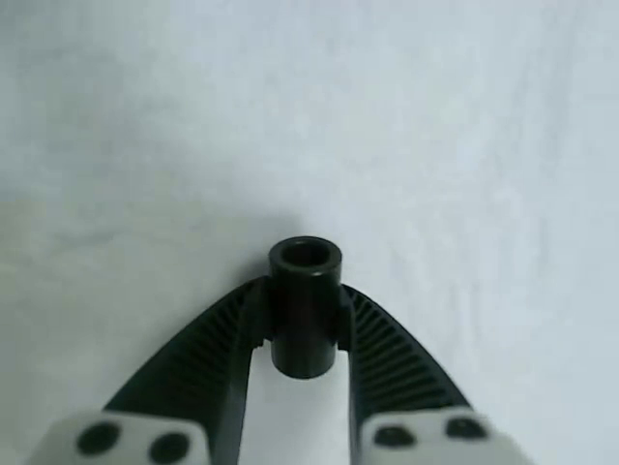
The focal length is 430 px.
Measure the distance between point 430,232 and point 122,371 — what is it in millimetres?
97

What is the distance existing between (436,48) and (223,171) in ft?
0.222

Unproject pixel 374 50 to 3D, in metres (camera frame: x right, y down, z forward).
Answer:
(0.015, -0.050, 0.119)

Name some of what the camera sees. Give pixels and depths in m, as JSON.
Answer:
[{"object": "short black sleeve", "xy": [307, 340], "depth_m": 0.117}]

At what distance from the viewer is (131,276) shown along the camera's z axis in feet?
0.404

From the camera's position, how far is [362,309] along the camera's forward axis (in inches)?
4.47

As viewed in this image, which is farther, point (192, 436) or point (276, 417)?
point (276, 417)

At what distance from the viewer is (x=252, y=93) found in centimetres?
11.9

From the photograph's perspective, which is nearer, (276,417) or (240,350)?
(240,350)

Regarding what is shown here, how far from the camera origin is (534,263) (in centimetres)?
12.7

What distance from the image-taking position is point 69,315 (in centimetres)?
12.4

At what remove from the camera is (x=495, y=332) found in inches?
5.07

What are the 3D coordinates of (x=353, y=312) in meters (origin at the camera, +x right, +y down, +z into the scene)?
(0.009, 0.020, 0.111)

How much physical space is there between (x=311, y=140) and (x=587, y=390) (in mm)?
111

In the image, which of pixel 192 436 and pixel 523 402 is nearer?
pixel 192 436

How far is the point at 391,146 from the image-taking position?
122 millimetres

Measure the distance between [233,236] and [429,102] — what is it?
6.6 centimetres

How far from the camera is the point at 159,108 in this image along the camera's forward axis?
11.9 cm
